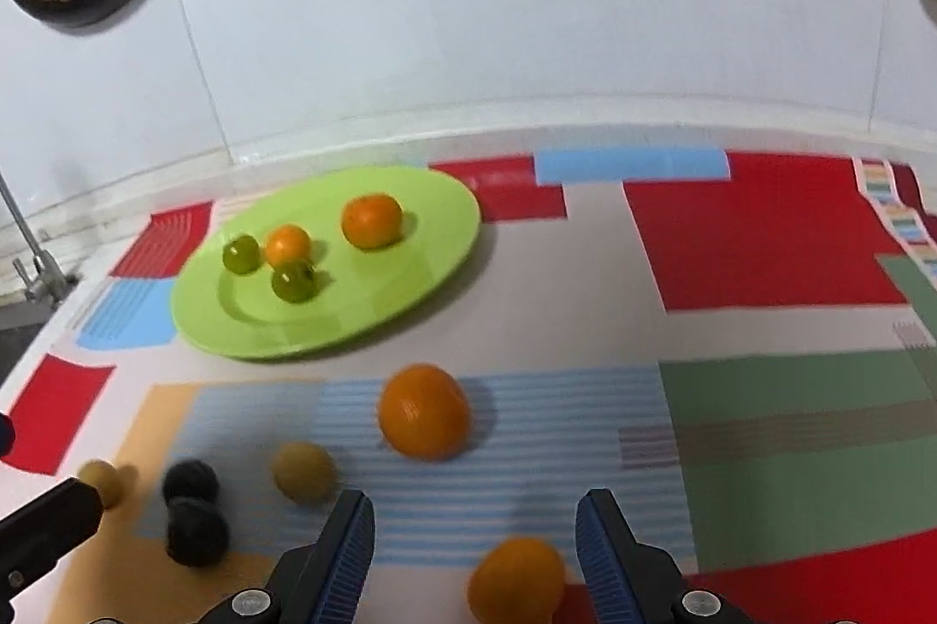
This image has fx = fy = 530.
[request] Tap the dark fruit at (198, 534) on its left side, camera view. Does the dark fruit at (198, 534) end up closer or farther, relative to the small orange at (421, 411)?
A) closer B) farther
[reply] A
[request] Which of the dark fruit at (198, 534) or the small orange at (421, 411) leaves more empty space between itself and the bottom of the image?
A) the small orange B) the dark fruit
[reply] A
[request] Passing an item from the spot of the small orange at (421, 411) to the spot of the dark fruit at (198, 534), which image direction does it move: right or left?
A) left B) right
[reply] A
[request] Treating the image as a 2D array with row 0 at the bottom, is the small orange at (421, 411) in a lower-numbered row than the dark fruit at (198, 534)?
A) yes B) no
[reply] B
